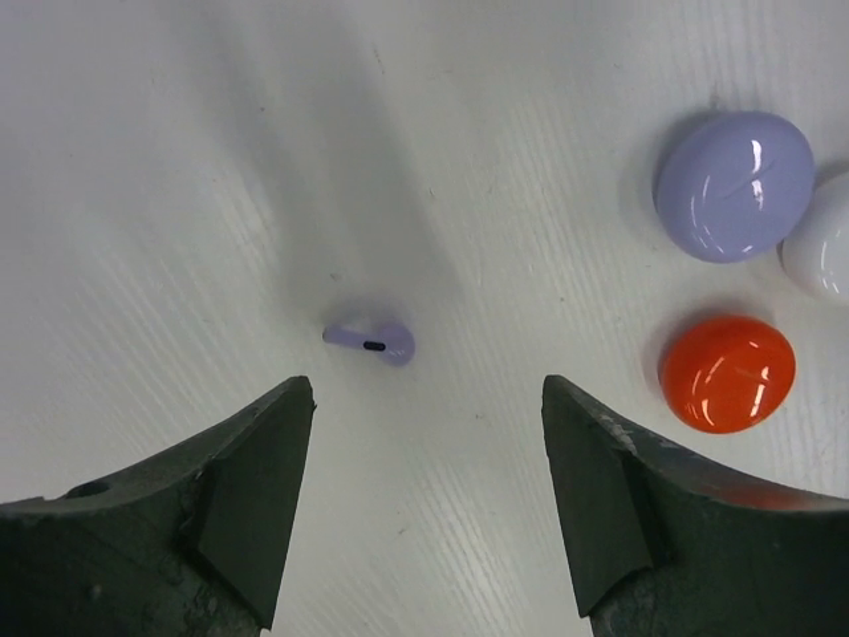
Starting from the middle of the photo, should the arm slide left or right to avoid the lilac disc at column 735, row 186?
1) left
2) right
1)
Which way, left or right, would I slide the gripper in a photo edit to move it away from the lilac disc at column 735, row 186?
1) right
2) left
2)
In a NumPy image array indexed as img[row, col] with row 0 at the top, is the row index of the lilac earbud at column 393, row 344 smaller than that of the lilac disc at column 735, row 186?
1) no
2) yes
1)
